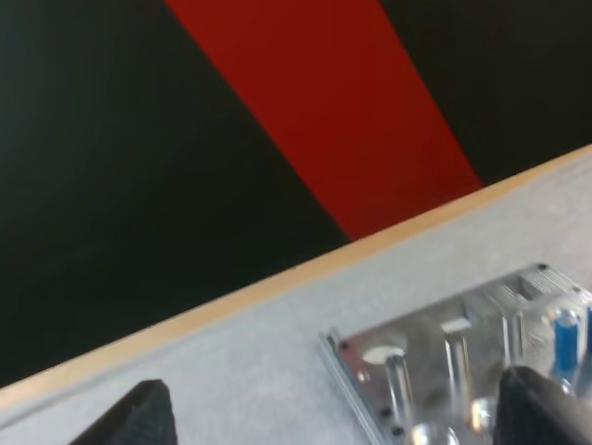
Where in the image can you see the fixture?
[453, 360]

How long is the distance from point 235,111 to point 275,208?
7.90 inches

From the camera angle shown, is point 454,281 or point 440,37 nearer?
point 454,281

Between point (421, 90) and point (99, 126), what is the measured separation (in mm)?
576

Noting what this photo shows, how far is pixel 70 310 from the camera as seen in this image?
1.05 meters

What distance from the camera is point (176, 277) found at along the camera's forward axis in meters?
1.10

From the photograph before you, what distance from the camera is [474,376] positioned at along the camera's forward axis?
50.7cm

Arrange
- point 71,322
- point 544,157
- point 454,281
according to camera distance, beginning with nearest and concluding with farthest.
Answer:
point 454,281, point 71,322, point 544,157

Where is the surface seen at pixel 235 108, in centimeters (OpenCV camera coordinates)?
(-10.1, -19.0, 101.1)

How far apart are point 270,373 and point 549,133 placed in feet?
3.01

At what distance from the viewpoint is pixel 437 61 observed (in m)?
1.11

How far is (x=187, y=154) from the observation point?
1012 mm

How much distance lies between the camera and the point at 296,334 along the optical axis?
69.8 centimetres

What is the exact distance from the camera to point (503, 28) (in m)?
1.13

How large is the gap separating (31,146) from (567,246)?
0.77 meters

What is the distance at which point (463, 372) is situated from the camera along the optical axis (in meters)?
0.50

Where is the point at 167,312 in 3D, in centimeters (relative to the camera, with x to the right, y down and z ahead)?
(-24.0, 16.9, 112.6)

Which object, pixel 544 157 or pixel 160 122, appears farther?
pixel 544 157
